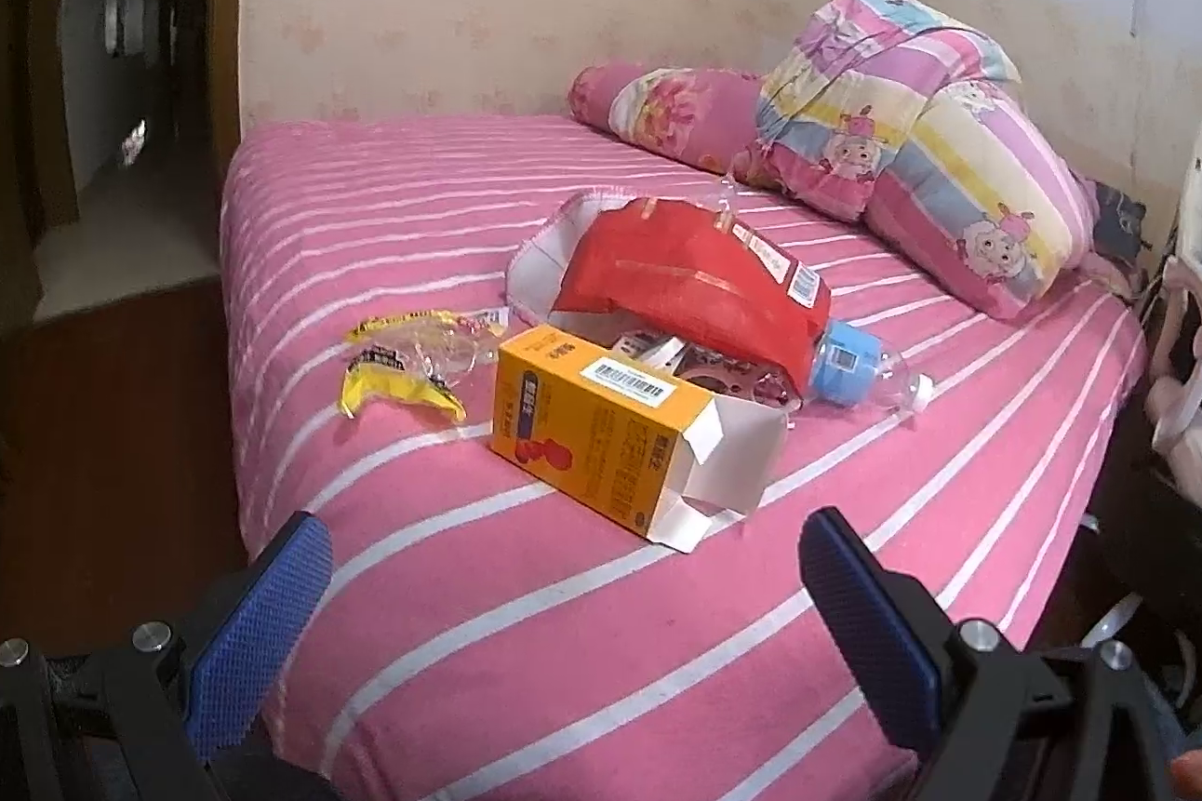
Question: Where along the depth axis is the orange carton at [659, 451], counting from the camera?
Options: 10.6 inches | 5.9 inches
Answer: 10.6 inches

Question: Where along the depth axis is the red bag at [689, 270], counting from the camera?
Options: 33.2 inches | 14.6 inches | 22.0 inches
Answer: 14.6 inches

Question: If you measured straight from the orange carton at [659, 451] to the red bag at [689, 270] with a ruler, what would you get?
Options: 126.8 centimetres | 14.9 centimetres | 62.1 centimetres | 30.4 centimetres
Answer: 14.9 centimetres

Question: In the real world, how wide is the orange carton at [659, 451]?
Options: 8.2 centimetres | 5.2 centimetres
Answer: 8.2 centimetres

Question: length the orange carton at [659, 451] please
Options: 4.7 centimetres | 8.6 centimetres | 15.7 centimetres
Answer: 15.7 centimetres

